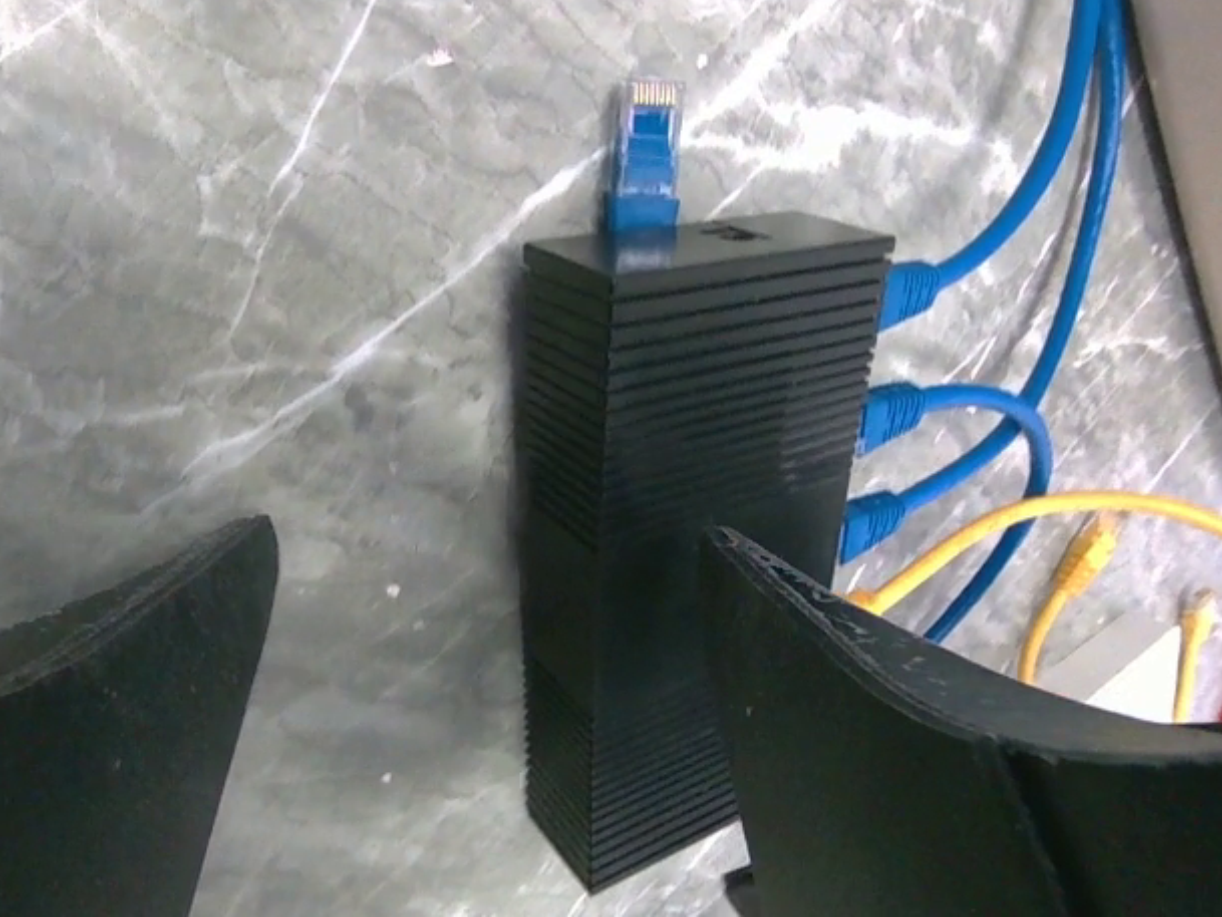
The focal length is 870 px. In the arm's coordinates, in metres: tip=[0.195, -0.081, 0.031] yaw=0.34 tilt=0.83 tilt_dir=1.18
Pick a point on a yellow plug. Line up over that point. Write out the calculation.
Yellow plug: at (1090, 550)
Spot straight below the gripper: (411, 499)
Gap right in the picture: about 0.303 m
Gap up in the picture: about -0.086 m
Picture right, in the arm's axes = (cos(yaw), sin(yaw)) = (cos(0.34), sin(0.34)) = (0.943, 0.333)
Picture up, in the arm's axes = (-sin(yaw), cos(yaw)) = (-0.333, 0.943)
Move = gap right * picture right + gap up * picture up = 0.303 * (0.943, 0.333) + (-0.086) * (-0.333, 0.943) = (0.314, 0.020) m
New position = tip + move = (0.195, -0.081) + (0.314, 0.020) = (0.509, -0.061) m
Length of the move = sqrt(0.314^2 + 0.020^2) = 0.315 m
Lined up before the move (within 0.02 m)? 0.315 >= 0.02, so no
